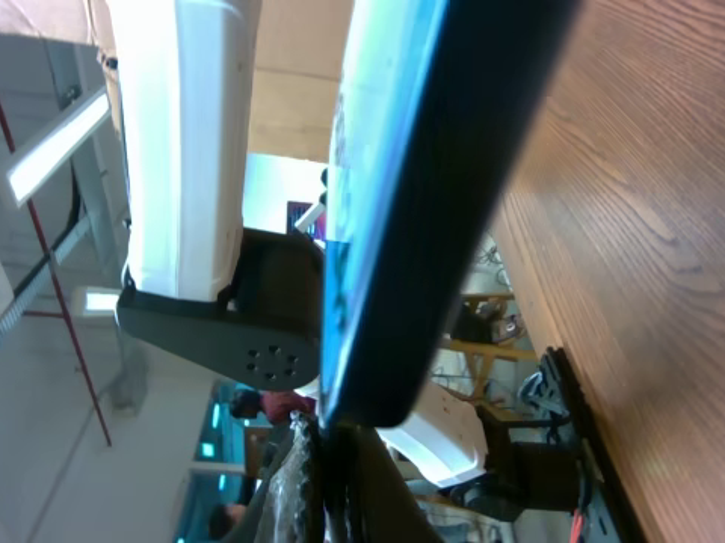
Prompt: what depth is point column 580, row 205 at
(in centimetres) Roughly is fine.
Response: Estimated at 59 centimetres.

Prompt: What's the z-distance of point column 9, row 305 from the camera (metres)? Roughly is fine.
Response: Roughly 2.98 metres from the viewpoint.

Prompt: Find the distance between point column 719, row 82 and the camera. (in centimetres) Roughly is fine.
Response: 39 centimetres.

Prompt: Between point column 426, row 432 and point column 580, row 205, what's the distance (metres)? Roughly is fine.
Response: Roughly 0.35 metres.

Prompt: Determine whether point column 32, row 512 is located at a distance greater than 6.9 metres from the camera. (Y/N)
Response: N

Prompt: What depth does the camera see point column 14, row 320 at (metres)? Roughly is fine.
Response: Close to 3.32 metres.

